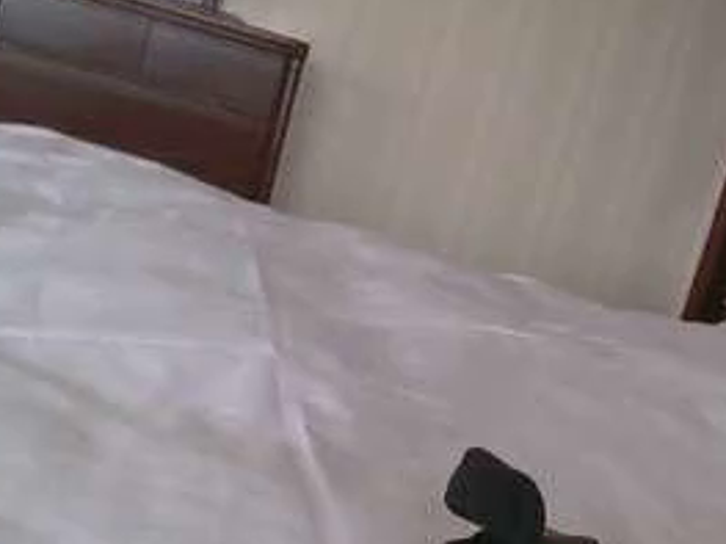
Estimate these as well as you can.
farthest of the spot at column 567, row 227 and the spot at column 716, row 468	spot at column 567, row 227
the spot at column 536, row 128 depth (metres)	3.6
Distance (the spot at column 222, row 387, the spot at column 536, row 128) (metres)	3.1
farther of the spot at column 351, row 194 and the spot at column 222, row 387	spot at column 351, row 194
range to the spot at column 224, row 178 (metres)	2.9
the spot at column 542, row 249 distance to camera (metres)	3.7
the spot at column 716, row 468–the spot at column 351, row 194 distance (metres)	2.8
